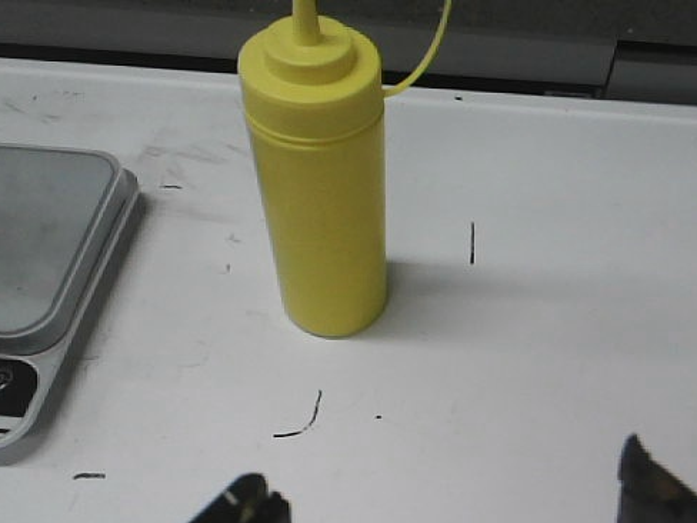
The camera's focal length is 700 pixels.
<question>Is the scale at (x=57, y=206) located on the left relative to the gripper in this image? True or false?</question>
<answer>True</answer>
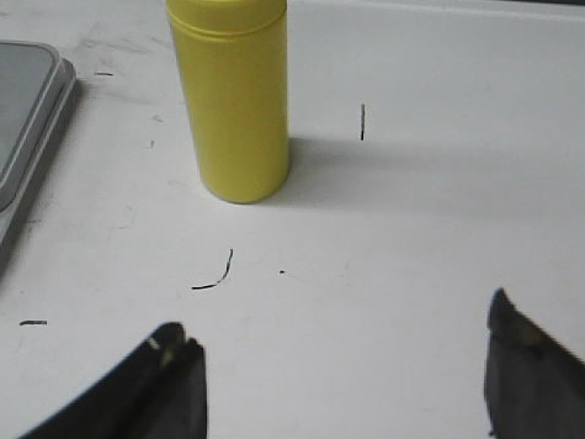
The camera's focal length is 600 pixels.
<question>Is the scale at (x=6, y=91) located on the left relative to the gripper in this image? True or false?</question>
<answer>True</answer>
